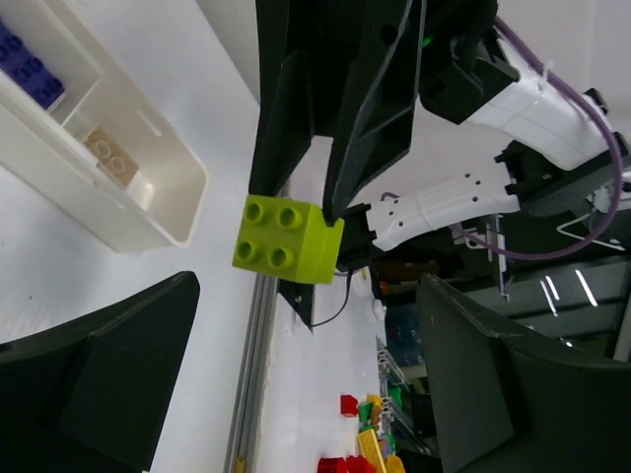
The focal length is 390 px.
Question: If the photo is trimmed a little at a time from the bottom, which of the yellow-green lego seen at x=286, y=241 or the purple-blue lego seen at x=18, y=63 gets cut off first?
[A] the purple-blue lego
[B] the yellow-green lego
Answer: [B] the yellow-green lego

Question: Which is nearer to bumping into the top border of the picture: the purple-blue lego seen at x=18, y=63 or the yellow-green lego seen at x=286, y=241?
[A] the purple-blue lego
[B] the yellow-green lego
Answer: [A] the purple-blue lego

Question: Switching this landscape shot to portrait by rotating it 90 degrees to the right, is the yellow-green lego seen at x=286, y=241 above or below the purple-blue lego seen at x=18, y=63?
[A] below
[B] above
Answer: [A] below

Question: If the purple-blue lego seen at x=18, y=63 were pushed directly away from the centre of the photo, which way would it move in the image, left or right?
[A] left
[B] right
Answer: [A] left

Question: Does the purple-blue lego seen at x=18, y=63 fall short of being as far from the camera as the yellow-green lego seen at x=286, y=241?
[A] yes
[B] no
Answer: [B] no

